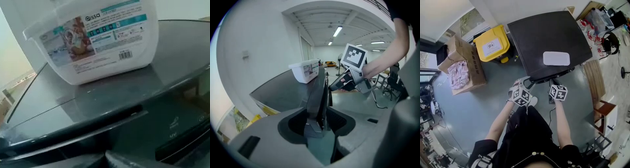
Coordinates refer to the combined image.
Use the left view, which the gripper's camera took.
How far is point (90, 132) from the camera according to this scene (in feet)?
0.35

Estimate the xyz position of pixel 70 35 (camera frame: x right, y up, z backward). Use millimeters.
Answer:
(-38, 55, -123)

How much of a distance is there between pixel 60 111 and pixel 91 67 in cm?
6.7

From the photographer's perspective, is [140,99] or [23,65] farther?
[23,65]

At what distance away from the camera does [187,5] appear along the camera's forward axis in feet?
3.10

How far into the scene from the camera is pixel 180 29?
257 mm

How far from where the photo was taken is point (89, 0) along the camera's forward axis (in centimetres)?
10.1

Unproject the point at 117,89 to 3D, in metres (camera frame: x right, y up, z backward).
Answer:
(0.013, -0.006, -0.129)

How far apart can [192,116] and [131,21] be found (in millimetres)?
136

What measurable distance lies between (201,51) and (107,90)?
0.15 m

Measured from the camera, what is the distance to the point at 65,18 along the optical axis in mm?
113

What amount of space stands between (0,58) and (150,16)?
1.33 m

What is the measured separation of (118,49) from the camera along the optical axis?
130 mm

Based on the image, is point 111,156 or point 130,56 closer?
point 111,156

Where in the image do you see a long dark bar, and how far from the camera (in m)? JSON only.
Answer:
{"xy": [83, 127], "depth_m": 0.104}

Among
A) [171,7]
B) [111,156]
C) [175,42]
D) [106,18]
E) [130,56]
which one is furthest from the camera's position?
[171,7]

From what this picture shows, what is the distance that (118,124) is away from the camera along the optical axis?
111 millimetres

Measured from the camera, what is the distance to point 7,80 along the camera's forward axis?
3.292 feet
